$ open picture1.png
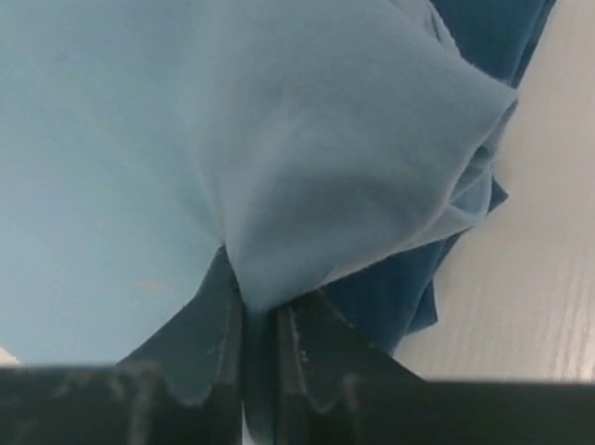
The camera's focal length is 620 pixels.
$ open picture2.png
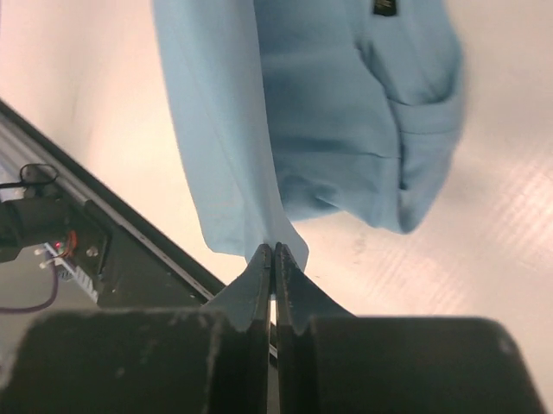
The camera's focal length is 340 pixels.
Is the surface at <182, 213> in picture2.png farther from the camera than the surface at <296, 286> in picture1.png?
yes

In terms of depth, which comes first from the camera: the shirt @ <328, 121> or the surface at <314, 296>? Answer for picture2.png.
surface at <314, 296>

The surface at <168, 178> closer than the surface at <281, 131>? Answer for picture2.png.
no

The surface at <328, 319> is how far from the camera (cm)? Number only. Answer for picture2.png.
3.3

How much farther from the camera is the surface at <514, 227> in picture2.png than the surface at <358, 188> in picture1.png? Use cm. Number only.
9.5

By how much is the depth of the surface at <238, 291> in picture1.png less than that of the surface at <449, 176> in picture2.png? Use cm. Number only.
11.0

